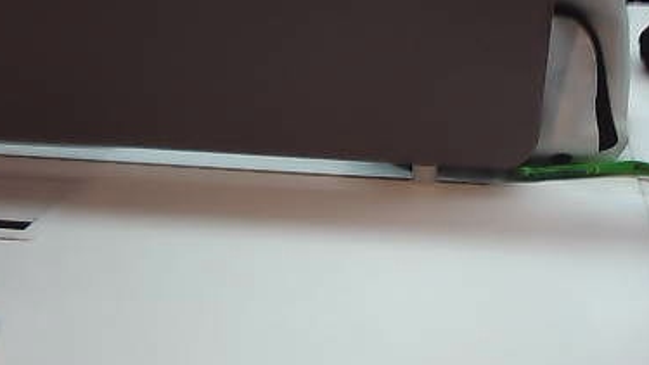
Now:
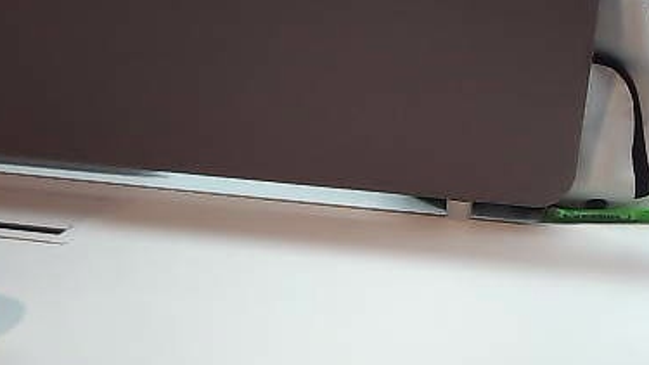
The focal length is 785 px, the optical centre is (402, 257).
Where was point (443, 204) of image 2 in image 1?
[410, 168]
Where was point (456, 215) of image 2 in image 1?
[423, 179]
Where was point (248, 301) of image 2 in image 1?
[219, 300]
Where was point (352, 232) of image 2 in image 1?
[319, 206]
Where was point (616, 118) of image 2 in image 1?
[579, 71]
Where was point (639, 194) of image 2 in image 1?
[603, 146]
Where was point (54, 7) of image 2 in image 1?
out of view
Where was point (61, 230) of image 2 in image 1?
[27, 224]
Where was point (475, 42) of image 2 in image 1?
[431, 9]
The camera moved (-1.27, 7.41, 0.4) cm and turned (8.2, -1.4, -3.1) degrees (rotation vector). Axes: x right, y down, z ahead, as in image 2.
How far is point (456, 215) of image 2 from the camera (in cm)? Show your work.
Match in image 1: (423, 179)
Lens distortion: small
Corrected for the turn = (423, 179) rotated by (-8.2, 1.4, 3.1) degrees = (443, 293)
Parallax in y = 293 − 215 = 78 px
Pixels from centre = 293 − 257 = 36 px
Depth = (focal length × move down − pixels from centre × move ahead) / parallax = (785 × 7.41 − 36 × 0.4) / 78 = (5816.85 − 14.4) / 78 = 5802.45 / 78 = 74.4 cm
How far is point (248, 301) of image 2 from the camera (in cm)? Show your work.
Match in image 1: (219, 300)
Lens distortion: small
Corrected for the turn = (219, 300) rotated by (-8.2, 1.4, 3.1) degrees = (231, 404)
Parallax in y = 404 − 301 = 103 px
Pixels from centre = 404 − 257 = 147 px
Depth = (focal length × move down − pixels from centre × move ahead) / parallax = (785 × 7.41 − 147 × 0.4) / 103 = (5816.85 − 58.8) / 103 = 5758.05 / 103 = 55.9 cm
